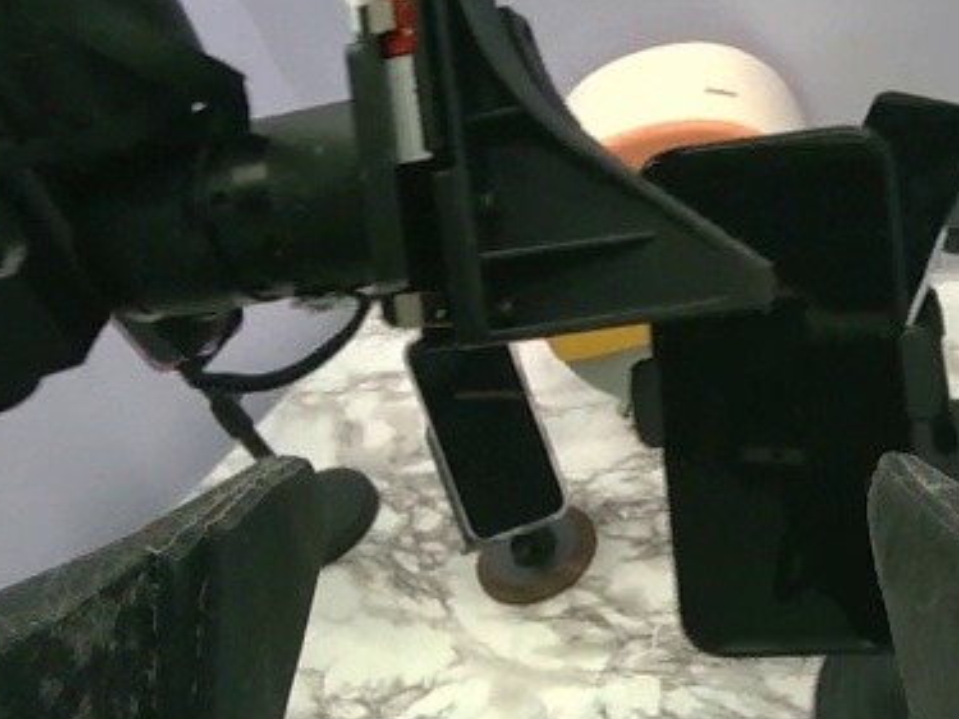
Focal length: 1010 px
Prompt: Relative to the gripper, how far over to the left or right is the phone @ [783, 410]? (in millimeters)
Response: right by 49

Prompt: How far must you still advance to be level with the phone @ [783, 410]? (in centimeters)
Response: 8.5

